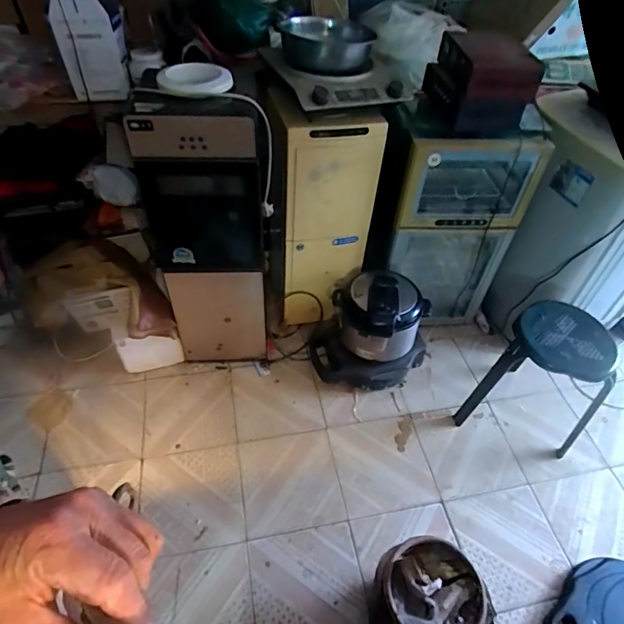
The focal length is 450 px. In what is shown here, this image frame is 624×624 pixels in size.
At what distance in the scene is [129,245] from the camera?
4.870 feet

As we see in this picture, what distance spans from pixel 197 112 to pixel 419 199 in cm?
67.2

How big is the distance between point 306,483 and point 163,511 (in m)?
0.417

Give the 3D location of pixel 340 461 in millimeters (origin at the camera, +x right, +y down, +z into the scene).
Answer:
(89, 467, 1402)

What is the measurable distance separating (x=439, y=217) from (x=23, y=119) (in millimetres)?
1384

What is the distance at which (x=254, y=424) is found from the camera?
146.4 centimetres

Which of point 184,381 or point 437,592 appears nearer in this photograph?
point 437,592

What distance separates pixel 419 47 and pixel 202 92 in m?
0.708

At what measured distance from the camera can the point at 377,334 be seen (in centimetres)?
135.8

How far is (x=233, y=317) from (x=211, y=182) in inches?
18.39

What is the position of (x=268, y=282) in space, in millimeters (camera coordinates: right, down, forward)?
(-171, -113, 1743)

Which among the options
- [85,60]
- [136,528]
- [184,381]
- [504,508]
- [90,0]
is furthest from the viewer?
[184,381]

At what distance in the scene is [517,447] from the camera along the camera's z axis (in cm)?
148.0

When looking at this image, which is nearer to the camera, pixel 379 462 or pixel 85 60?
pixel 85 60

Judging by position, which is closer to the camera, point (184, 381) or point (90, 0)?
point (90, 0)

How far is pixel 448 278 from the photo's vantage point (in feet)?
5.886

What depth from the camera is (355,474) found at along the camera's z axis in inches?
54.15

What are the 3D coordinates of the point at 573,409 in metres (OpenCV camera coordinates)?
(0.974, 0.362, 1.668)

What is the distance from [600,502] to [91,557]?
1587mm

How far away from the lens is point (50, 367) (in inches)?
59.56

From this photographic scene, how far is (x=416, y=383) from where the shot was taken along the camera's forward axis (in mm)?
1609

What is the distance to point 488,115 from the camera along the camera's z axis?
112.9 cm

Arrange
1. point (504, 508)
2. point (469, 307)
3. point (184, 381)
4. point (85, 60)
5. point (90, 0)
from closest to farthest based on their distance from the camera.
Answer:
point (90, 0)
point (85, 60)
point (504, 508)
point (184, 381)
point (469, 307)
